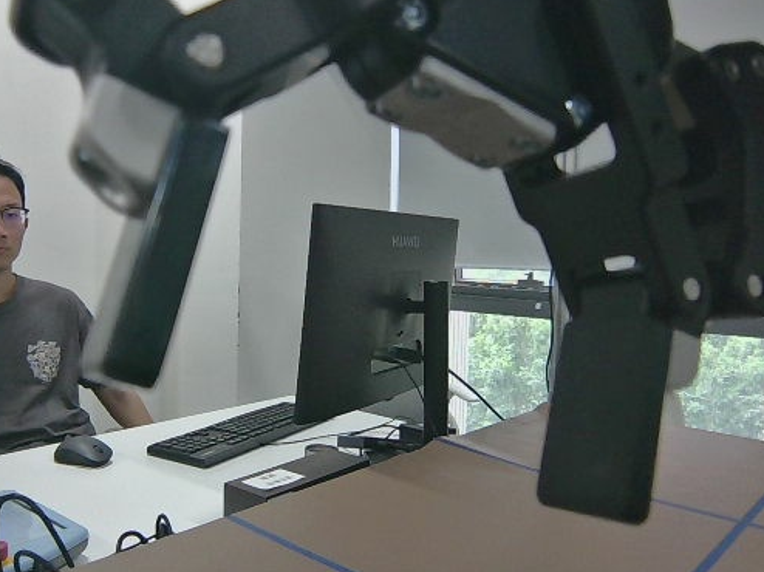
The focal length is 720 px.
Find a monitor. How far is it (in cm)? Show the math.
Location: (375, 317)
Opposite edges: (371, 403), (388, 213)
Size in pixels = √((388 − 371)² + (403 − 213)²) = 191 px
Real size ≈ 31.3 cm
Distance = focal length × real size / size in pixels = 720 × 31.3 / 191 = 118.0 cm
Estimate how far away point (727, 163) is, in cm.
14.6
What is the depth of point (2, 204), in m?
1.569
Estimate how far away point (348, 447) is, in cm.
127.4
